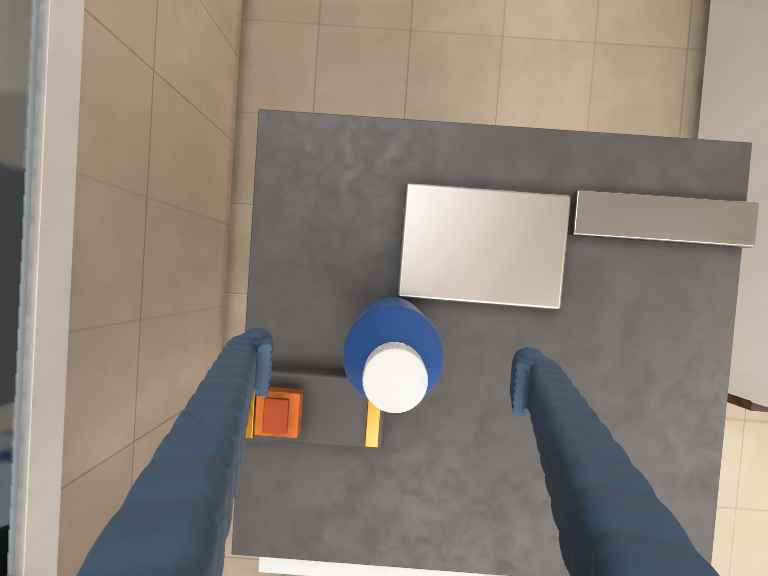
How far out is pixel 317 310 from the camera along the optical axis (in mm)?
450

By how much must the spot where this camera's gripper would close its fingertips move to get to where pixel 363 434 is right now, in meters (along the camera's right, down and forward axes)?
(-0.031, 0.111, 0.135)

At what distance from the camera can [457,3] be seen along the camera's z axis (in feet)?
4.225

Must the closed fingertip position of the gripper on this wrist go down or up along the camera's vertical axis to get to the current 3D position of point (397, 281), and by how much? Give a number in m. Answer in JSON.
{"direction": "up", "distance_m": 0.072}

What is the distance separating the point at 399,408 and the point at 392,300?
15.4 centimetres

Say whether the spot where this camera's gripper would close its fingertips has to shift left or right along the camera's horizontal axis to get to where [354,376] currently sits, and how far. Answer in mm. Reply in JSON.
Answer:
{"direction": "left", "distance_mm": 29}

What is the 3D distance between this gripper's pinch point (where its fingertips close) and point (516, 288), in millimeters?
215

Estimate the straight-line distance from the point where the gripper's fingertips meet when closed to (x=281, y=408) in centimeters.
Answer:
17.8

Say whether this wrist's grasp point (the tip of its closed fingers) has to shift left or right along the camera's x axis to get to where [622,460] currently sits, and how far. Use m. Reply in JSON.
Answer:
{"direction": "right", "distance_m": 0.073}

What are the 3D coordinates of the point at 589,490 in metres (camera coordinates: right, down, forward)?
(0.058, 0.057, 0.101)

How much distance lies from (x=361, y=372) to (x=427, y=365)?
50mm

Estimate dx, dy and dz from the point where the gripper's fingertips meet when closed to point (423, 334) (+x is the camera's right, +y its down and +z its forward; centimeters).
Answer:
(2.5, -2.8, -1.5)

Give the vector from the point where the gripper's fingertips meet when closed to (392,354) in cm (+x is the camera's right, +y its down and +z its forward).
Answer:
(-0.1, -2.2, -6.7)

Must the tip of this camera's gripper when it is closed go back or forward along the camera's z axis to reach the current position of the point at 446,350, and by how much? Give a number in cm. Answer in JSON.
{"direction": "forward", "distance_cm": 15.3}

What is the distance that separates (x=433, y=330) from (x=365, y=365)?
0.077m

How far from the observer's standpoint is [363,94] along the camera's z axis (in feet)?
4.262

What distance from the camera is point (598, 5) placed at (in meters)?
1.284

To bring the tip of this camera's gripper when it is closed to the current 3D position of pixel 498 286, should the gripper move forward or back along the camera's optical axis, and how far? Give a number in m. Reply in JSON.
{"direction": "forward", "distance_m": 0.137}

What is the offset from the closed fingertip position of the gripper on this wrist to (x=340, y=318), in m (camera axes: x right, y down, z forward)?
(-0.060, -0.026, 0.153)

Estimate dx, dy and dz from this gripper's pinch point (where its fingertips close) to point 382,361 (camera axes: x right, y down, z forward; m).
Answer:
(-0.007, -0.017, -0.067)
